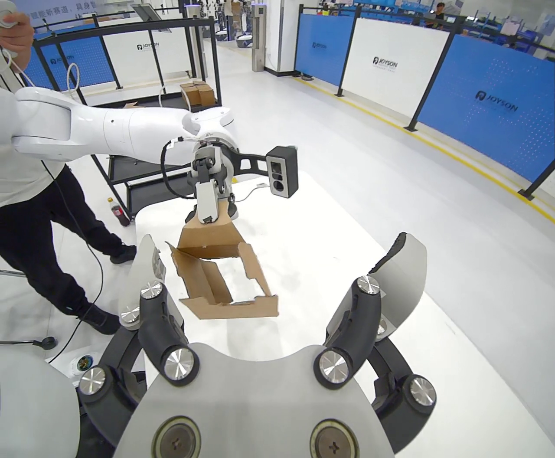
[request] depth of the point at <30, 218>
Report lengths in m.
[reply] The point at <30, 218> sits about 0.63 m away.
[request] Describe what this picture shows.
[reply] A wrist-view camera looks past gripper fingers at a white robot arm holding an open cardboard box over a white table, with a person standing to the left and blue and white barrier panels behind.
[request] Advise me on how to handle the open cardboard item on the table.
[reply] Grip it gently by an edge or flap so the thin cardboard doesn't get crushed.
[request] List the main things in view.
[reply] Robot arm, gripper, cardboard box, white table, person, barrier panels, cables
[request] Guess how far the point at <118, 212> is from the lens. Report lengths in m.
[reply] About 1.37 m from the camera.
